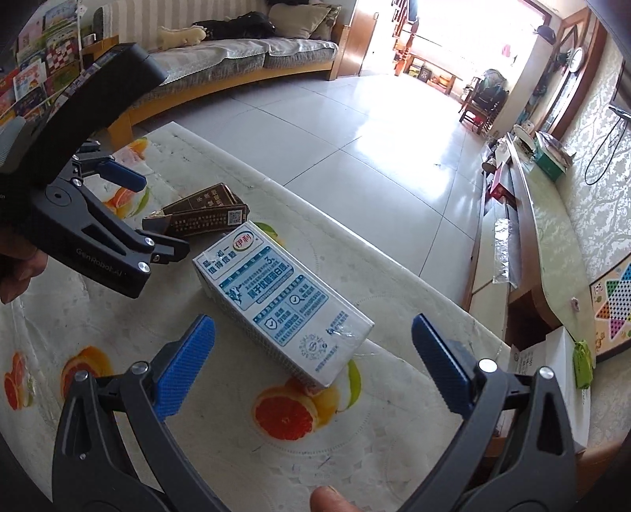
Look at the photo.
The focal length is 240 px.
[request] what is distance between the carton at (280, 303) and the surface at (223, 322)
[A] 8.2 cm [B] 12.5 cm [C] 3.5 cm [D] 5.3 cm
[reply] D
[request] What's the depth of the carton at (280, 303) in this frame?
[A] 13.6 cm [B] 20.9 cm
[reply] A
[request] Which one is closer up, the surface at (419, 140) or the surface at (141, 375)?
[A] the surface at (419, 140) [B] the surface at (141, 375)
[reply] B
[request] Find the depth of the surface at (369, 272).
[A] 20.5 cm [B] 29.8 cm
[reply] A
